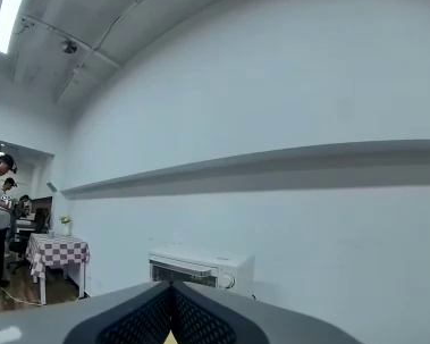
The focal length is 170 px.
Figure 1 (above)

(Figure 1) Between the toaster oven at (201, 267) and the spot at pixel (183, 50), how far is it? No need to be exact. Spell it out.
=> One hundred sixty-one centimetres
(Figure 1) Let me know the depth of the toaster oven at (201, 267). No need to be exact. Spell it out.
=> Fifty-six centimetres
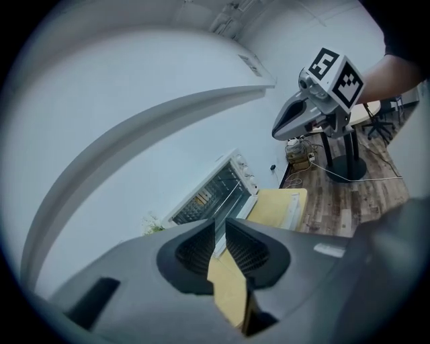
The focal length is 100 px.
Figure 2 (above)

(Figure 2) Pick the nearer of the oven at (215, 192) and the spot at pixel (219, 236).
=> The spot at pixel (219, 236)
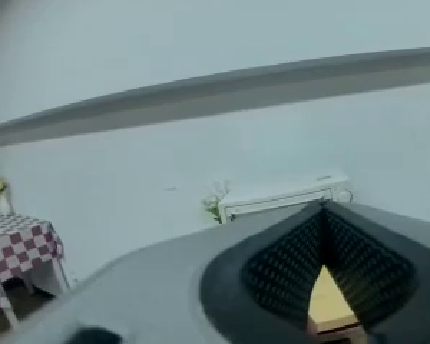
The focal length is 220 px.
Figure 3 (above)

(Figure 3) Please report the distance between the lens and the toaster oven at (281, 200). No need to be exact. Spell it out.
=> Sixty-six centimetres
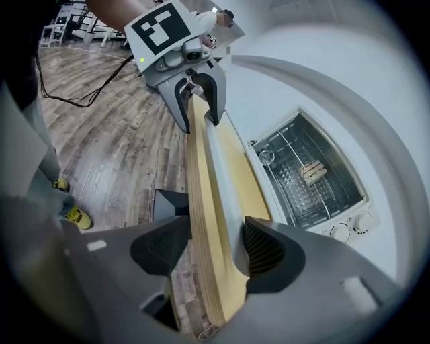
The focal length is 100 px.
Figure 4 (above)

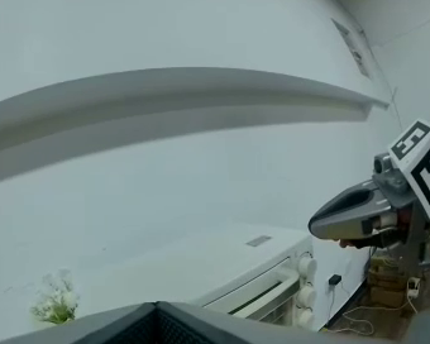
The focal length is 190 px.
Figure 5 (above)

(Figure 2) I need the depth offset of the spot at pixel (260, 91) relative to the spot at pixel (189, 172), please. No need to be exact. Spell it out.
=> Eighty-four centimetres
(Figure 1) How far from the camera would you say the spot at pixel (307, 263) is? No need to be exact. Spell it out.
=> Seventy-three centimetres
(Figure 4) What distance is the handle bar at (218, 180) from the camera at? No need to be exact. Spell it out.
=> Twelve centimetres
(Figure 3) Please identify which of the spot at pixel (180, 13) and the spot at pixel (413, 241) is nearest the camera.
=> The spot at pixel (413, 241)
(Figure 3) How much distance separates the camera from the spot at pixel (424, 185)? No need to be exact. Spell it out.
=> Seventy-eight centimetres
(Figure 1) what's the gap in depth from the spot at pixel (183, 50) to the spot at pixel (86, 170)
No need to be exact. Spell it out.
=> Thirty-six centimetres
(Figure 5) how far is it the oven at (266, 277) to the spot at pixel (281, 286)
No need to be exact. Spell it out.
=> Three centimetres
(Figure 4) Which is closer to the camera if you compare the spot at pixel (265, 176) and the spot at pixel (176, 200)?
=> The spot at pixel (265, 176)
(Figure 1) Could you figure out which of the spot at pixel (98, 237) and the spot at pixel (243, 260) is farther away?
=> The spot at pixel (98, 237)
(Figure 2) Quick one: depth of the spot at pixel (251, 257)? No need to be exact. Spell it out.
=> Seven centimetres
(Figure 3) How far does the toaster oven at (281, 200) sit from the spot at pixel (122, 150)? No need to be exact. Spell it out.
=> One hundred centimetres
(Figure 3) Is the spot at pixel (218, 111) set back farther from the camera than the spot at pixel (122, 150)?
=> No
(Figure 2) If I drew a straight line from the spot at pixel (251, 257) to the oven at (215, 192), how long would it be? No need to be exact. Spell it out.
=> Fifty-nine centimetres
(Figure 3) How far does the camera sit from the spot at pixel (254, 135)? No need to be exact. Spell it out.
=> One hundred four centimetres
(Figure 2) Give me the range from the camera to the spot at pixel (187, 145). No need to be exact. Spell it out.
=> Seventy-three centimetres
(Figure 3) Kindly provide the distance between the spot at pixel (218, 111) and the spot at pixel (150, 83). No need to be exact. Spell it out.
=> Thirty-five centimetres
